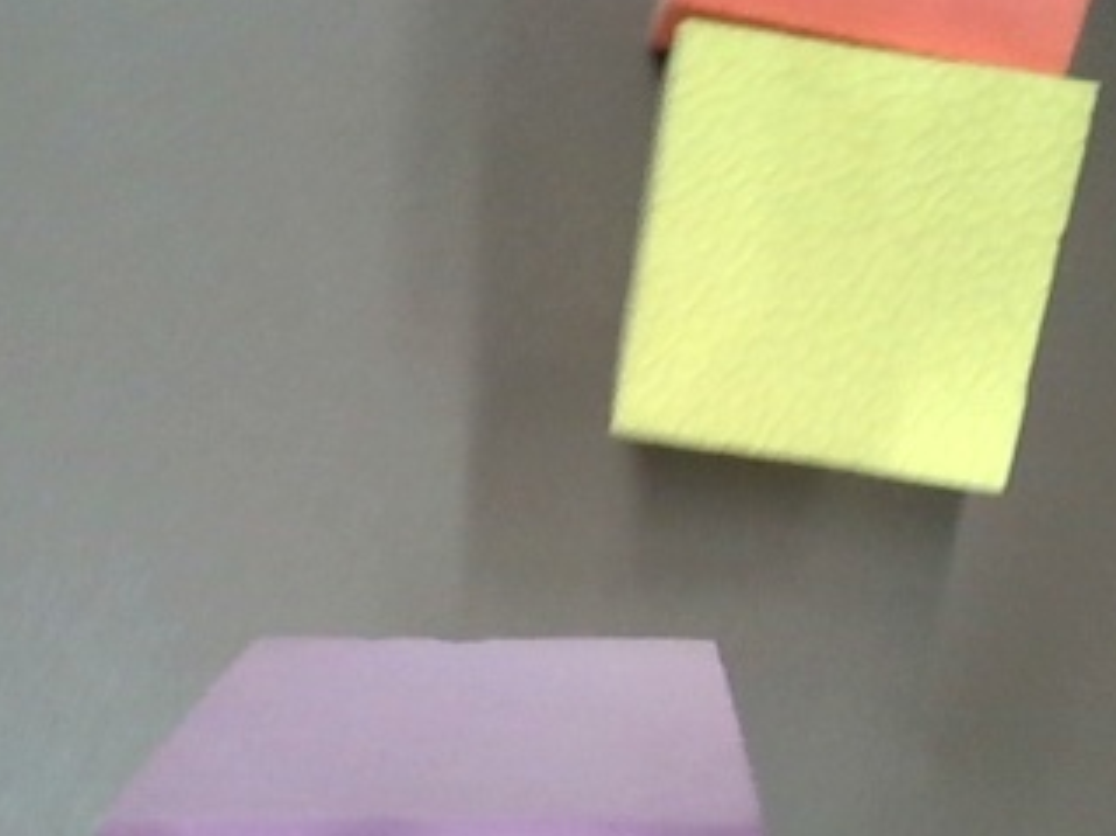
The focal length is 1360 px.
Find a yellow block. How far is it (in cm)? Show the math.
Pixel: (855, 215)
Edge pixels: (819, 462), (885, 54)
Apparent size = √((885 - 819)² + (462 - 54)²) = 413 px
Physical size ≈ 5.9 cm
Depth = focal length · physical size / apparent size = 1360 · 5.9 / 413 = 19.4 cm
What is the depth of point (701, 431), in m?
0.20
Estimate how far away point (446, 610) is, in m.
0.27
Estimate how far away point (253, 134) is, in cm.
24.7
